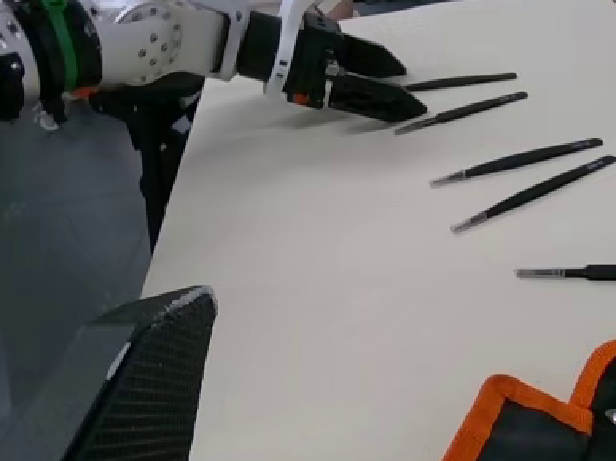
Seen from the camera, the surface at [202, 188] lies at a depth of 46 cm.
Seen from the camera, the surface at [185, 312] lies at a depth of 9 cm.
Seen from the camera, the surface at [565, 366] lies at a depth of 27 cm.
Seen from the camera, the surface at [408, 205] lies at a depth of 39 cm.
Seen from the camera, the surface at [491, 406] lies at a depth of 25 cm.
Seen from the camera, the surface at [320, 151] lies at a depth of 47 cm.
